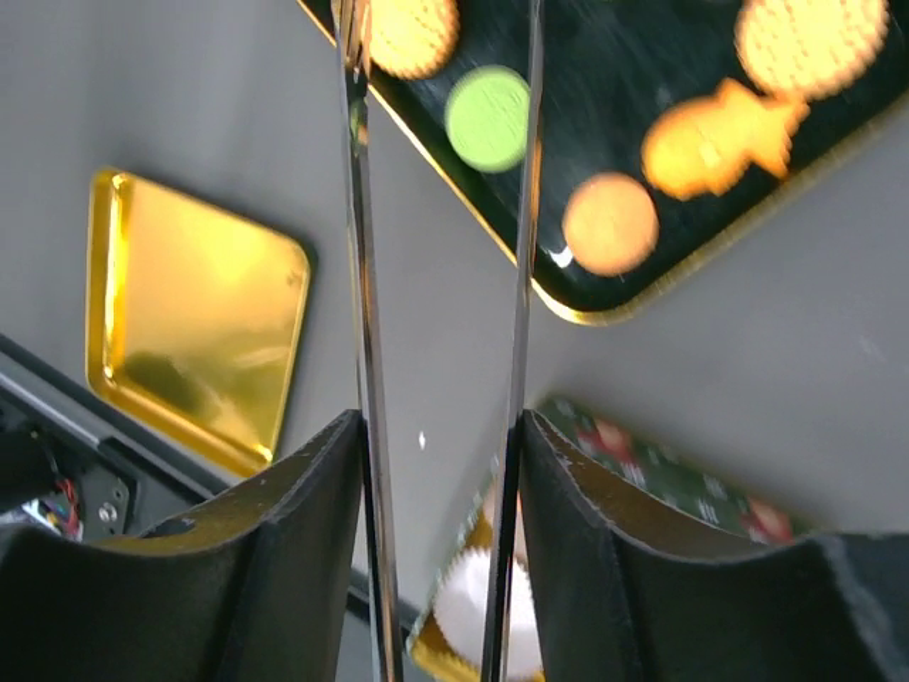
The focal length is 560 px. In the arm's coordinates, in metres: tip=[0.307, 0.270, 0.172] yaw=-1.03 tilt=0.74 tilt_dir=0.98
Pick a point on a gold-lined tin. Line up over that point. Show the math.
Gold-lined tin: at (196, 294)
Spot straight below the gripper: (552, 325)
Offset right in the image ≈ -0.242 m
Offset up in the image ≈ 0.003 m
Image right, in the arm's axes = (cos(yaw), sin(yaw)) = (cos(-1.03), sin(-1.03)) = (0.515, -0.857)
Image up, in the arm's axes = (-sin(yaw), cos(yaw)) = (0.857, 0.515)
Move = offset right × image right + offset up × image up = -0.242 × (0.515, -0.857) + 0.003 × (0.857, 0.515) = (-0.122, 0.209) m
New position = tip + move = (0.307, 0.270) + (-0.122, 0.209) = (0.185, 0.479) m
Length of the move = √((-0.122)² + 0.209²) = 0.242 m
Lined up to begin with (within 0.02 m)? 0.242 ≥ 0.02, so no
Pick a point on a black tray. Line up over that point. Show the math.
Black tray: at (627, 60)
Spot straight below the gripper: (552, 325)
Offset right in the image ≈ 0.029 m
Offset up in the image ≈ 0.125 m
Image right, in the arm's axes = (cos(yaw), sin(yaw)) = (cos(-1.03), sin(-1.03)) = (0.515, -0.857)
Image up, in the arm's axes = (-sin(yaw), cos(yaw)) = (0.857, 0.515)
Move = offset right × image right + offset up × image up = 0.029 × (0.515, -0.857) + 0.125 × (0.857, 0.515) = (0.122, 0.040) m
New position = tip + move = (0.307, 0.270) + (0.122, 0.040) = (0.429, 0.310) m
Length of the move = √(0.122² + 0.040²) = 0.128 m
Lined up to begin with (within 0.02 m)? 0.128 ≥ 0.02, so no
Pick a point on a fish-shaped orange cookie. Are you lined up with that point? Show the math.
Fish-shaped orange cookie: at (702, 145)
Spot straight below the gripper: (552, 325)
Offset right in the image ≈ 0.063 m
Offset up in the image ≈ 0.086 m
Image right, in the arm's axes = (cos(yaw), sin(yaw)) = (cos(-1.03), sin(-1.03)) = (0.515, -0.857)
Image up, in the arm's axes = (-sin(yaw), cos(yaw)) = (0.857, 0.515)
Move = offset right × image right + offset up × image up = 0.063 × (0.515, -0.857) + 0.086 × (0.857, 0.515) = (0.106, -0.010) m
New position = tip + move = (0.307, 0.270) + (0.106, -0.010) = (0.413, 0.260) m
Length of the move = √(0.106² + (-0.010)²) = 0.106 m
Lined up (within 0.02 m)? 0.106 ≥ 0.02, so no
